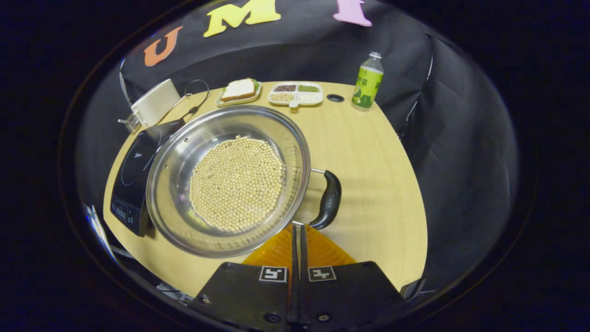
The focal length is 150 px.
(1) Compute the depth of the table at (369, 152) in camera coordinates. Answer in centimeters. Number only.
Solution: 28.3
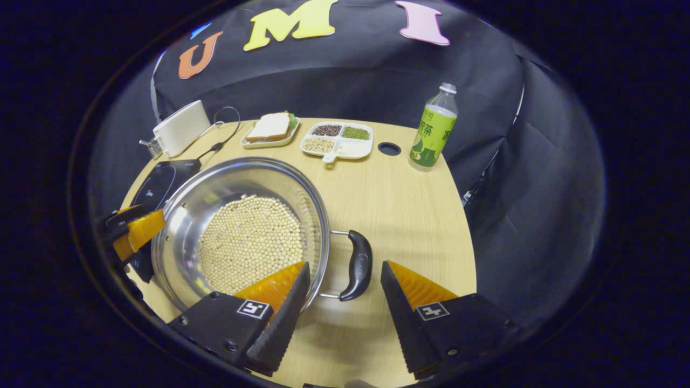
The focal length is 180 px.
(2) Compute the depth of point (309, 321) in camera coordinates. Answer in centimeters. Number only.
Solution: 15.7
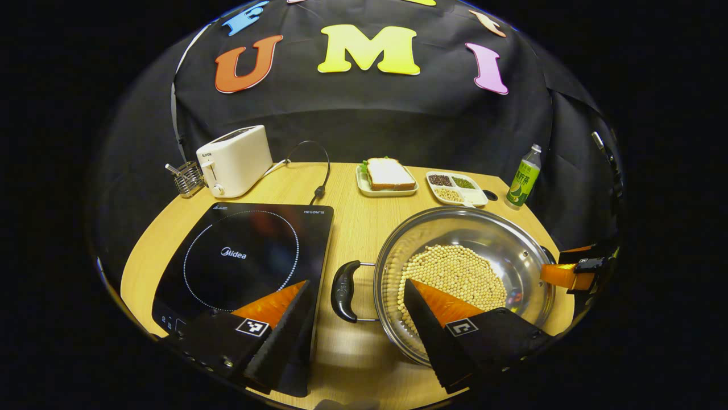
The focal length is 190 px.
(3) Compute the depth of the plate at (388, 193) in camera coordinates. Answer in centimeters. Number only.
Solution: 40.0
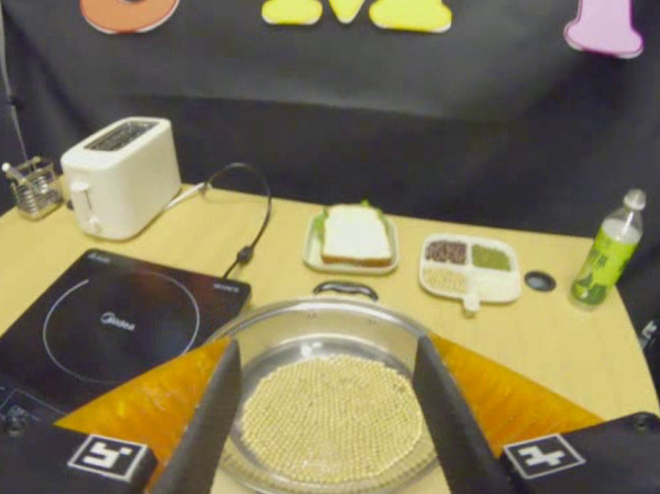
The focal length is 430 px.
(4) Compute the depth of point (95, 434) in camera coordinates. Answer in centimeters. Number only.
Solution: 8.3
